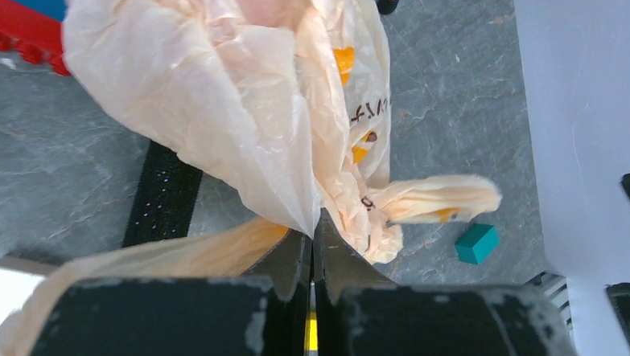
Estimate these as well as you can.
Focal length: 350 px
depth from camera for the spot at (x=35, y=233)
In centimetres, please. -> 22.1 cm
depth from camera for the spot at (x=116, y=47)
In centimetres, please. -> 12.1 cm
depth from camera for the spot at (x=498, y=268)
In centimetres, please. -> 47.1 cm
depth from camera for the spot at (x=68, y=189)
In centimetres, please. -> 23.0 cm
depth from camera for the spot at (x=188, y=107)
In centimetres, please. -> 11.6 cm
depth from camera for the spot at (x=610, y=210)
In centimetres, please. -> 48.1 cm
